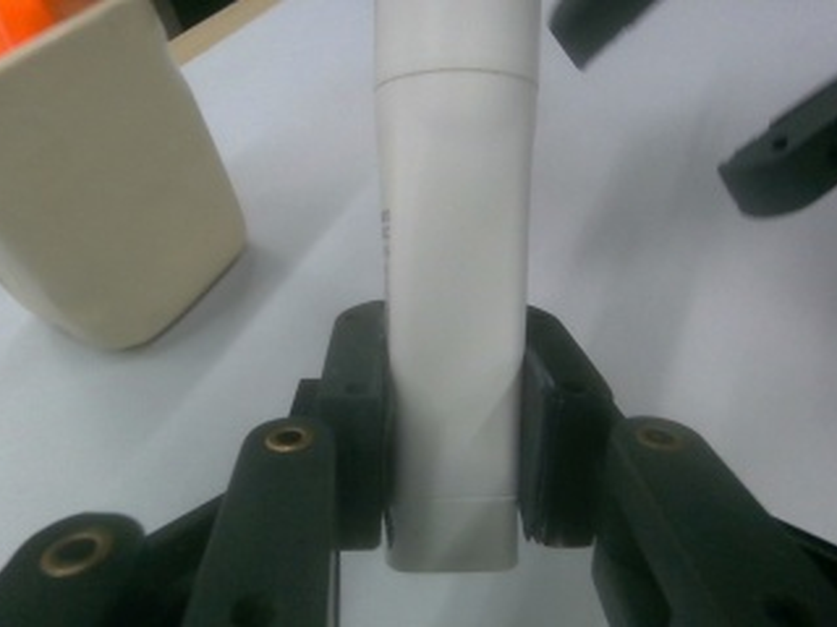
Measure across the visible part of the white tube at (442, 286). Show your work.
Real size ≈ 2.1 cm
Endpoints: (388, 286), (524, 286)
Size in pixels = 524 − 388 = 136 px
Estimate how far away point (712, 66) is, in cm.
29.6
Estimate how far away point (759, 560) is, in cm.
5.1
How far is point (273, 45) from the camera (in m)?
0.403
